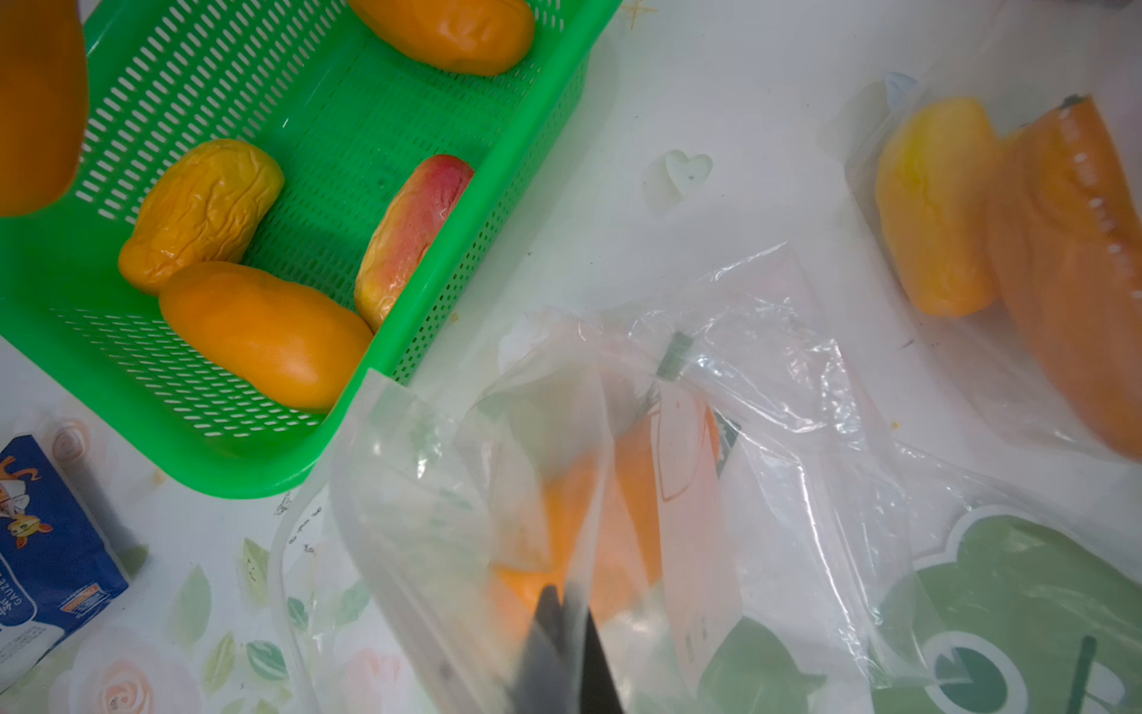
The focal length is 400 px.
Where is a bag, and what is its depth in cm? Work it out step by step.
Position in the image: (771, 519)
Opposite edges: (285, 647), (893, 457)
Apparent size = √((893 - 285)² + (647 - 457)²) = 637 px
True size ≈ 40.1 cm
Distance from the camera = focal length · true size / apparent size = 400 · 40.1 / 637 = 25.2 cm
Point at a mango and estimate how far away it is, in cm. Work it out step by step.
Position in the image: (212, 197)
Opposite edges: (155, 294), (243, 141)
Apparent size = √((243 - 155)² + (294 - 141)²) = 177 px
True size ≈ 11.0 cm
Distance from the camera = focal length · true size / apparent size = 400 · 11.0 / 177 = 24.9 cm
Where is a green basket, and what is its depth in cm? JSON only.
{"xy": [271, 72], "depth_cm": 29.6}
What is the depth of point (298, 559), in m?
0.27
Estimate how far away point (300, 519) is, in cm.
26.8
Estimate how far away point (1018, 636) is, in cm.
22.2
